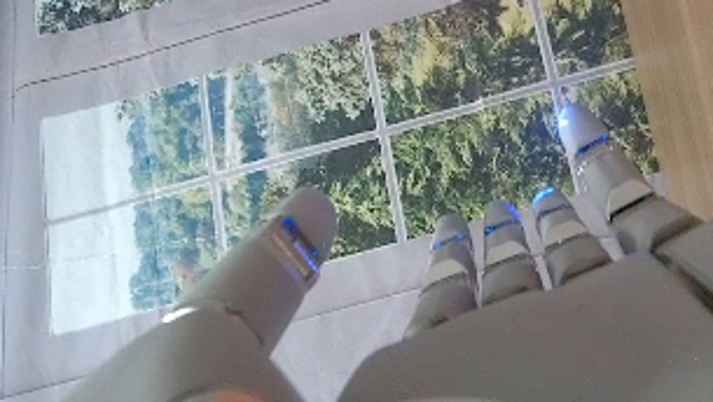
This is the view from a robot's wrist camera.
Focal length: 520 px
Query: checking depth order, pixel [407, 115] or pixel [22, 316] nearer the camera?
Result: pixel [407, 115]
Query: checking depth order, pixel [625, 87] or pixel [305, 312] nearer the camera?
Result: pixel [625, 87]
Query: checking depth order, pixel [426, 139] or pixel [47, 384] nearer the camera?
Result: pixel [426, 139]
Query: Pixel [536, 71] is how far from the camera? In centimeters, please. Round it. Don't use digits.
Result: fifty-four centimetres
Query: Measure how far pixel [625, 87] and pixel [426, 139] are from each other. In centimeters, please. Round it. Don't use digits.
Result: twenty-two centimetres
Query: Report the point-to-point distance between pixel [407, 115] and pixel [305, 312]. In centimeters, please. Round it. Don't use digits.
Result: twenty-two centimetres
